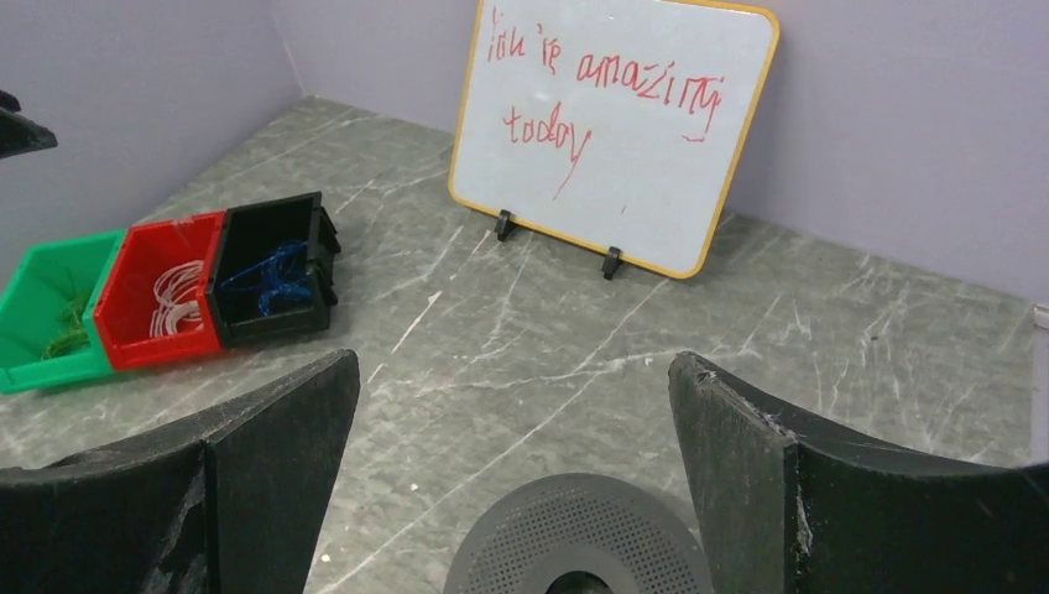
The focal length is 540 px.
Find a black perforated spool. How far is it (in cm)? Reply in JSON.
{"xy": [577, 522], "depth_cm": 41.1}
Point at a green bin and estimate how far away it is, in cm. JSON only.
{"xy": [63, 269], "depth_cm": 66.3}
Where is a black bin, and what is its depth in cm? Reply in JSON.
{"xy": [271, 291], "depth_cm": 65.2}
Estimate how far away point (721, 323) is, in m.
0.590
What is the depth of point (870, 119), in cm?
53.8
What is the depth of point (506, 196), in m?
0.686
